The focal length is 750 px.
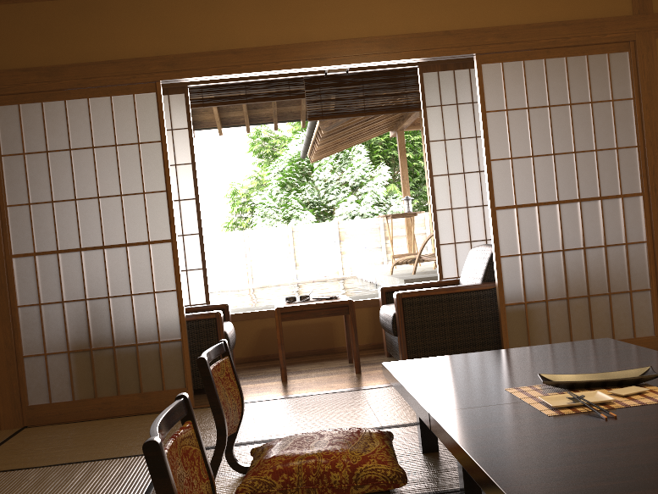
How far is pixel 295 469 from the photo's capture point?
98.7 inches

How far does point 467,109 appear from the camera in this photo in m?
11.1

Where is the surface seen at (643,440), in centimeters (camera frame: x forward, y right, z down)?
(173, 72, 45)

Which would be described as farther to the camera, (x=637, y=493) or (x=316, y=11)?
(x=316, y=11)

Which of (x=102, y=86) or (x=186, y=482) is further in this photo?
(x=102, y=86)

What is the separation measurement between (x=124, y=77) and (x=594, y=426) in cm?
345

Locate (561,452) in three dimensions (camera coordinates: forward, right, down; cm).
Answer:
(169, 52, 47)

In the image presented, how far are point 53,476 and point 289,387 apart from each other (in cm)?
181

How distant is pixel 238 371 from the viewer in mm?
5648

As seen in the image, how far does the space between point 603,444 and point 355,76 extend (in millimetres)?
4915

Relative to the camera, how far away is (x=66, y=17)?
4385 mm

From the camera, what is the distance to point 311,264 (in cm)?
1226

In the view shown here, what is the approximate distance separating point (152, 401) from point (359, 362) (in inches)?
55.2

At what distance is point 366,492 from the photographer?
248 cm

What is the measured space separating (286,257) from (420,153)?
766 cm

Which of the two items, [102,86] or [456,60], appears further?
[456,60]

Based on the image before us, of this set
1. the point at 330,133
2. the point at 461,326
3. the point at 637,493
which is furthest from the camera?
the point at 330,133

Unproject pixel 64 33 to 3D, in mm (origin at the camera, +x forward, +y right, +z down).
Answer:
(4384, -1538, -1241)

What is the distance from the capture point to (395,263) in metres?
8.32

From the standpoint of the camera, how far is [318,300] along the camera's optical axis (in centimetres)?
522

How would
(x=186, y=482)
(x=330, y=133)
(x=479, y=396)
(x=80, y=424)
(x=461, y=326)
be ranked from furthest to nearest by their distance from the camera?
(x=330, y=133)
(x=461, y=326)
(x=80, y=424)
(x=479, y=396)
(x=186, y=482)

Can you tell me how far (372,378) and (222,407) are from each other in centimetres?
228

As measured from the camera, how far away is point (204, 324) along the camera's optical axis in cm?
478
